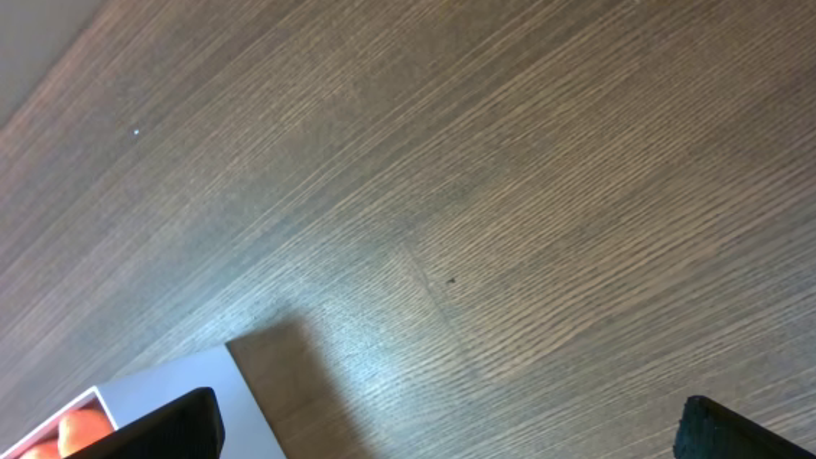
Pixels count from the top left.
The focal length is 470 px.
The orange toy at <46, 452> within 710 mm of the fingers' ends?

yes

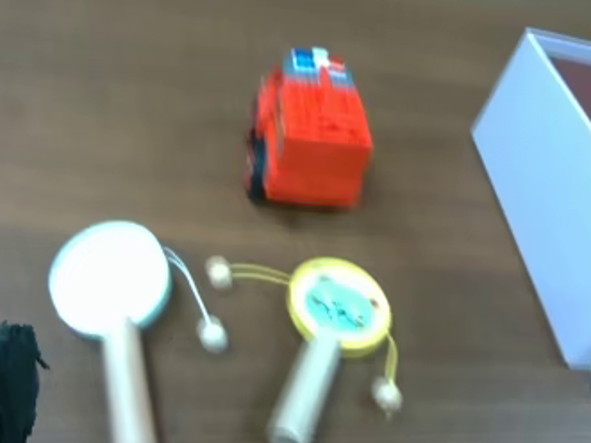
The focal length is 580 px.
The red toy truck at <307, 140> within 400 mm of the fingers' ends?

yes

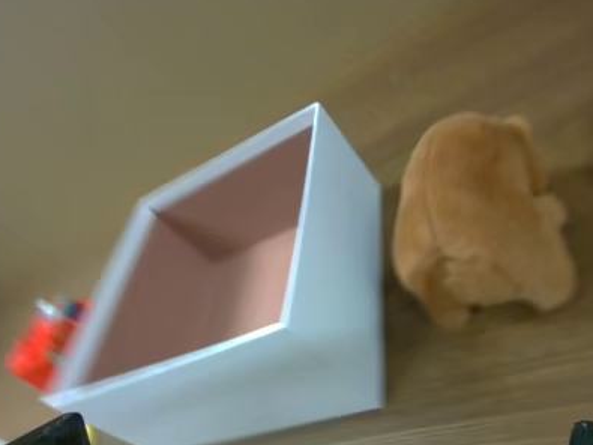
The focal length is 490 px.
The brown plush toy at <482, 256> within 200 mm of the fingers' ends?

yes

